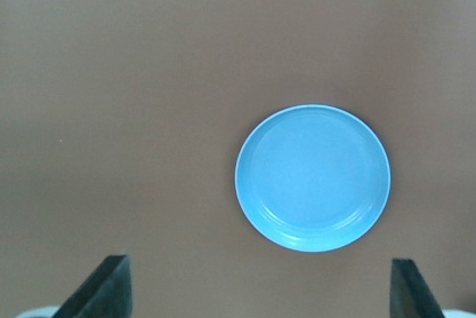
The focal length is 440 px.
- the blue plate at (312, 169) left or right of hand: Right
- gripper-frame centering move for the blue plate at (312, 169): Right: 2 inches and down: 3 inches
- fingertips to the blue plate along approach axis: 16 inches
